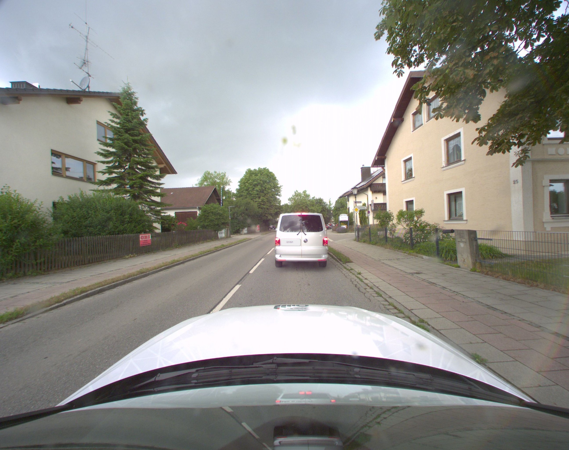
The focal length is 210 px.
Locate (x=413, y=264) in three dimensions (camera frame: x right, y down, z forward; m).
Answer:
(4.21, 1.37, 7.19)

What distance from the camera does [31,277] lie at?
620 centimetres

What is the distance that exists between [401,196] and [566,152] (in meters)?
7.72

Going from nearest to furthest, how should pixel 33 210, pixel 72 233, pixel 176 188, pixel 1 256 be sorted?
1. pixel 1 256
2. pixel 33 210
3. pixel 72 233
4. pixel 176 188

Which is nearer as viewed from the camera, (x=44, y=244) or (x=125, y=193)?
(x=44, y=244)

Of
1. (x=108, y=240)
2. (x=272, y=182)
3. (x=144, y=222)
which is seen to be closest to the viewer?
(x=108, y=240)

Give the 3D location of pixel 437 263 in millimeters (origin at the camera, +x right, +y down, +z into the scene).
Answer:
(5004, 1301, 7153)

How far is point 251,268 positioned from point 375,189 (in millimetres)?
30801

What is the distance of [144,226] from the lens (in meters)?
11.5

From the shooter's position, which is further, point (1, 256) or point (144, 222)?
point (144, 222)

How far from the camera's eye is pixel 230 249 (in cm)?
1364

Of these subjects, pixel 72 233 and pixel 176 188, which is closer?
pixel 72 233

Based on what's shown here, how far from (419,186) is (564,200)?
590 cm

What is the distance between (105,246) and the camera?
8826 mm

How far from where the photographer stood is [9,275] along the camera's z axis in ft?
19.0

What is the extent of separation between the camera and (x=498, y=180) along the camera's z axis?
8488 mm

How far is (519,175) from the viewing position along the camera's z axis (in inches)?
305

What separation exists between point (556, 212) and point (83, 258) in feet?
59.3

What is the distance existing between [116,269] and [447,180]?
49.9ft

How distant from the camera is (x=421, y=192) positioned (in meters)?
13.1

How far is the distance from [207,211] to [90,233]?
11.4m

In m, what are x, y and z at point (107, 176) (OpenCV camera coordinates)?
(-12.19, -3.10, 14.36)

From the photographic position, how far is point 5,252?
5671 mm
